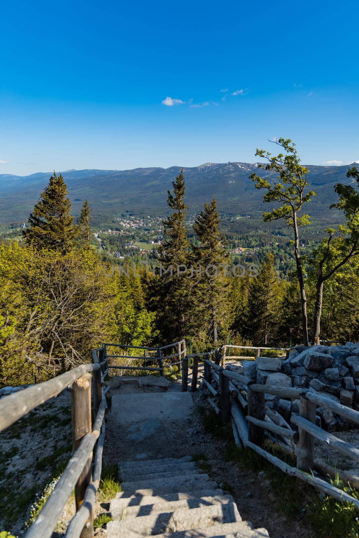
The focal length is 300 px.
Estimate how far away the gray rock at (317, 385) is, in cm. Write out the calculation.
Edge pixels: (310, 381), (323, 389)
Physical size: about 33.2 cm
Apparent size = sqrt((323 - 310)^2 + (389 - 381)^2) = 15 px
Distance = focal length * physical size / apparent size = 300 * 33.2 / 15 = 664.0 cm
